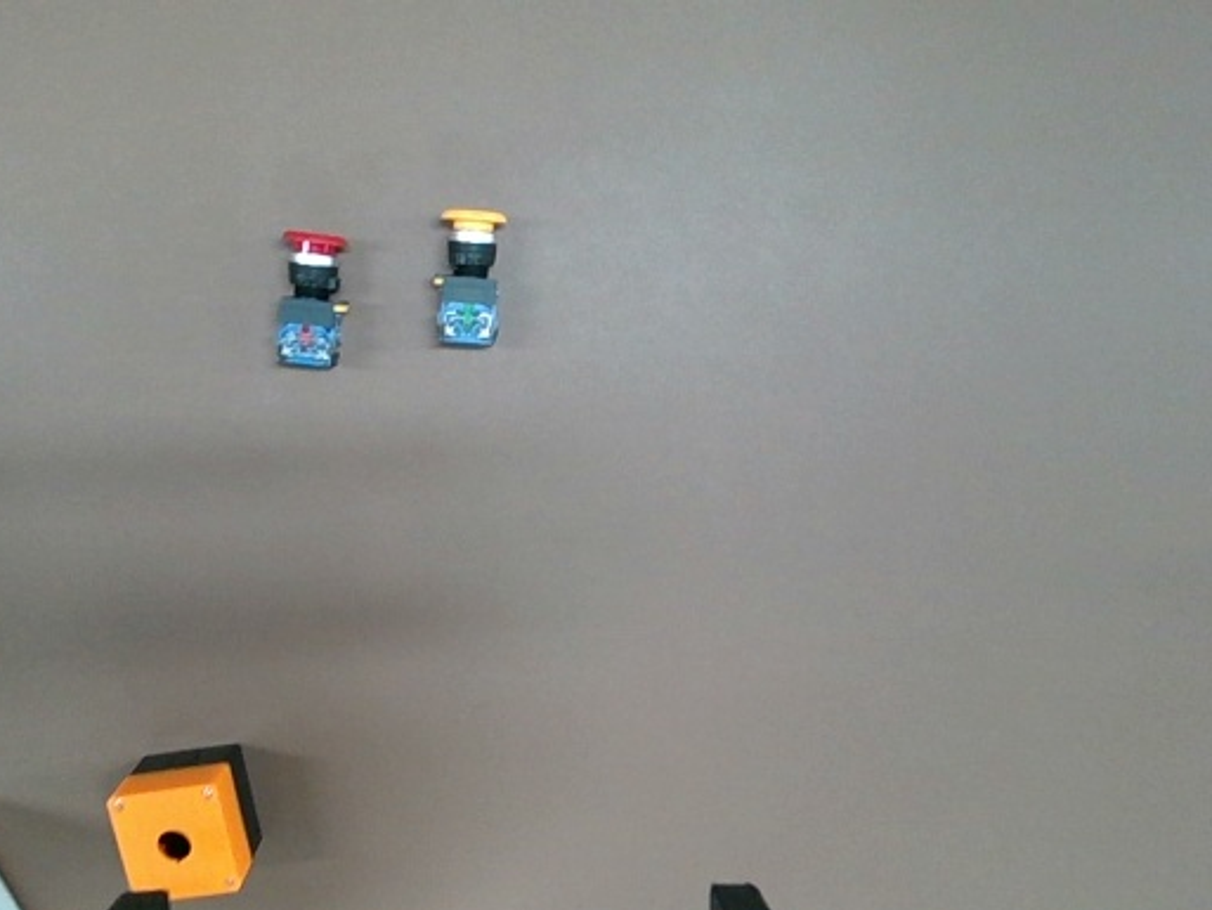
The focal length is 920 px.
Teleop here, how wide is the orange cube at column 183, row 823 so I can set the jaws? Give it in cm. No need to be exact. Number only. 9
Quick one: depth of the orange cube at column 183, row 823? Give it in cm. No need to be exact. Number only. 59
